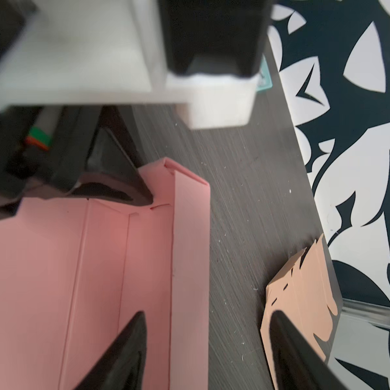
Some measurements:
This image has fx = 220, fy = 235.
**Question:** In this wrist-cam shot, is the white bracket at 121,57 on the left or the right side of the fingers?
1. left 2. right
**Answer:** 1

